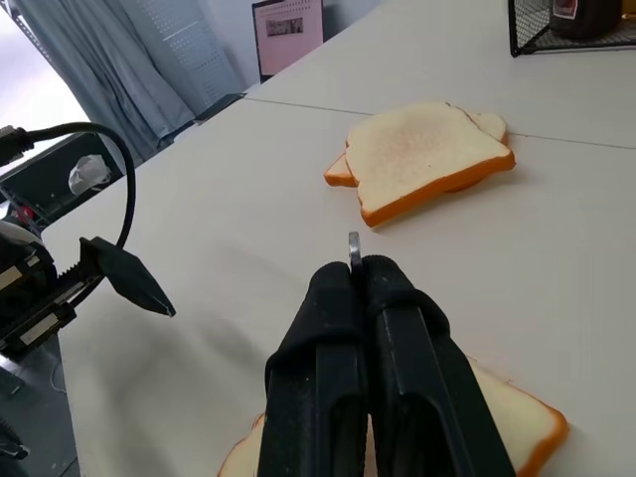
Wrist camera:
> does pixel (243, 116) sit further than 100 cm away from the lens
No
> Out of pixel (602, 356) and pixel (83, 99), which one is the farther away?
pixel (83, 99)
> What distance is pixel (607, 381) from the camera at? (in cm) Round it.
16
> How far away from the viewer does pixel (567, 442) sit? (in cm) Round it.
15
